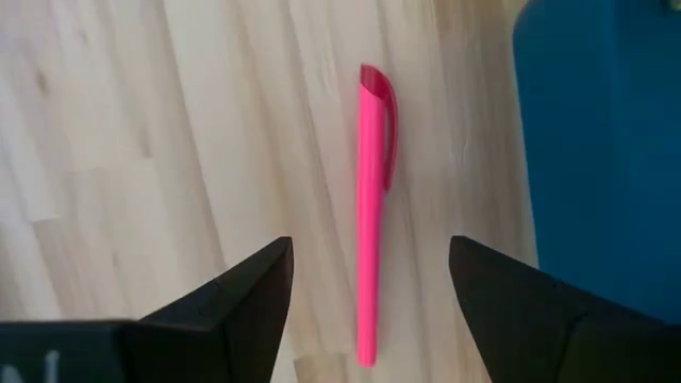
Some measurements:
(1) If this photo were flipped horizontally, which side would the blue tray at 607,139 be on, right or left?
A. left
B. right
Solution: A
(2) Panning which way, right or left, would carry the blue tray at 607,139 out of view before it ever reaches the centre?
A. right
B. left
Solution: B
